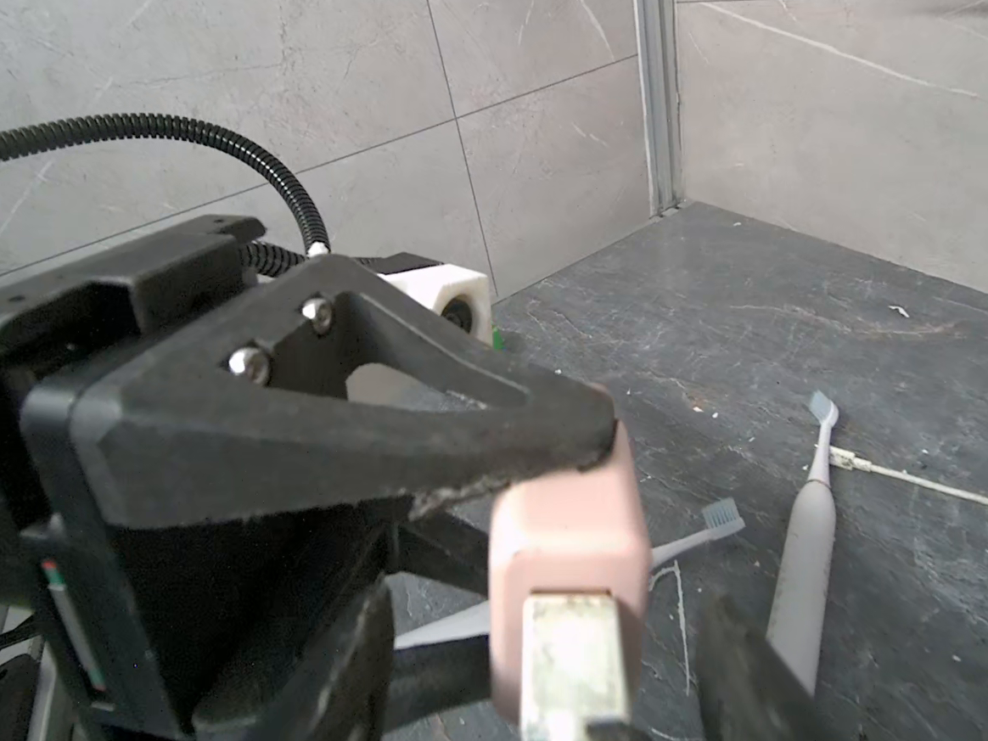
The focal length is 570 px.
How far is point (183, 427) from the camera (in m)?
0.082
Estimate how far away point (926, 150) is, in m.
0.513
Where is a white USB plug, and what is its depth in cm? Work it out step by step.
Pixel: (573, 653)
Opposite edges: (521, 693), (630, 697)
Span in pixels = sqrt((630 - 521)^2 + (697 - 693)^2) = 109 px
True span: about 1.5 cm
Distance from the camera = focal length * true span / span in pixels = 570 * 1.5 / 109 = 7.8 cm
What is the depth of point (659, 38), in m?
0.724
